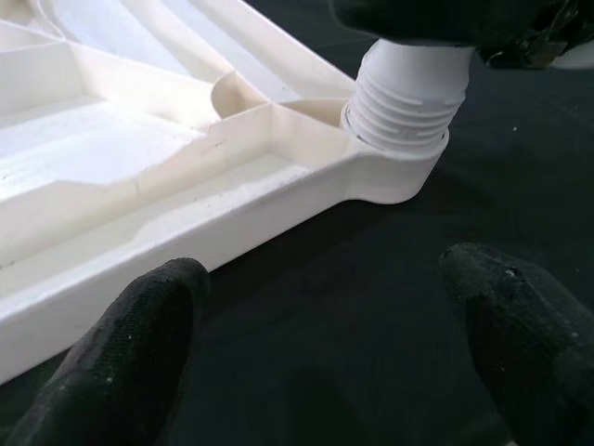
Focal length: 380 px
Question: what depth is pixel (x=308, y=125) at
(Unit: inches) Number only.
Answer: 7.0

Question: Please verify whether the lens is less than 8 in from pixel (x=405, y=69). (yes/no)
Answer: Yes.

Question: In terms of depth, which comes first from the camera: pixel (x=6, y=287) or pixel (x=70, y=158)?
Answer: pixel (x=6, y=287)

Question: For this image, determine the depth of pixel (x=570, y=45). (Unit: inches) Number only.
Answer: 4.6

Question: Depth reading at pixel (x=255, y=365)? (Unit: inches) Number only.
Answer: 5.7

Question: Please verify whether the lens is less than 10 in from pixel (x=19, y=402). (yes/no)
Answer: Yes.

